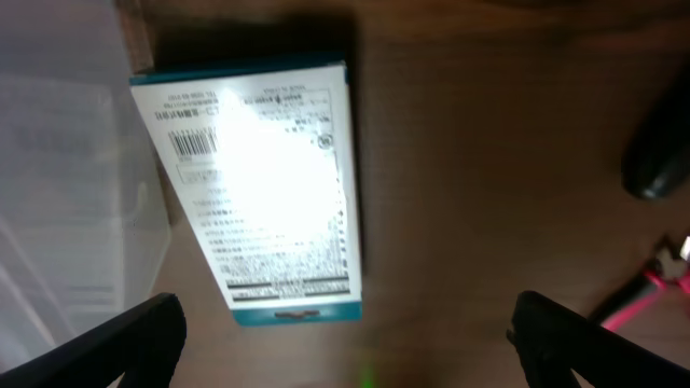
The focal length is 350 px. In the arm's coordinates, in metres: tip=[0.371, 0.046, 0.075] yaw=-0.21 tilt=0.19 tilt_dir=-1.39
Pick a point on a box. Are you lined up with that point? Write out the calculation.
Box: at (248, 122)
Going straight down, the gripper lands at: (331, 187)
Error right in the image ≈ -0.030 m
Error up in the image ≈ 0.030 m
Image right, in the arm's axes = (cos(yaw), sin(yaw)) = (cos(-0.21), sin(-0.21)) = (0.978, -0.208)
Image up, in the arm's axes = (-sin(yaw), cos(yaw)) = (0.208, 0.978)
Move = error right × image right + error up × image up = -0.030 × (0.978, -0.208) + 0.030 × (0.208, 0.978) = (-0.023, 0.036) m
New position = tip + move = (0.371, 0.046) + (-0.023, 0.036) = (0.348, 0.082) m
Length of the move = √((-0.023)² + 0.036²) = 0.043 m
Lined up (within 0.02 m)? 0.043 ≥ 0.02, so no
